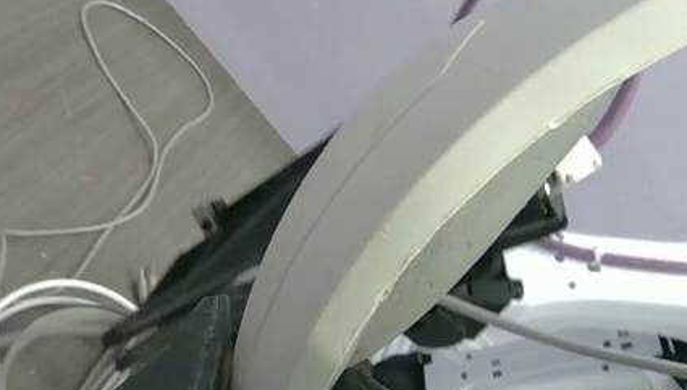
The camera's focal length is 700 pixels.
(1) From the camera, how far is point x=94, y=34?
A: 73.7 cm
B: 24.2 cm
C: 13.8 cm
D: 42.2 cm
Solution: A: 73.7 cm
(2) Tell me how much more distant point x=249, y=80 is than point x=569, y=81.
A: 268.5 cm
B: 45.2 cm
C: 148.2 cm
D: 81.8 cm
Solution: D: 81.8 cm
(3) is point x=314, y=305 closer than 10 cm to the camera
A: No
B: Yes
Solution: B: Yes
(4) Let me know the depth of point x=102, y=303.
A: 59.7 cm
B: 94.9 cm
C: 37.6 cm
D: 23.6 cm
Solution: A: 59.7 cm
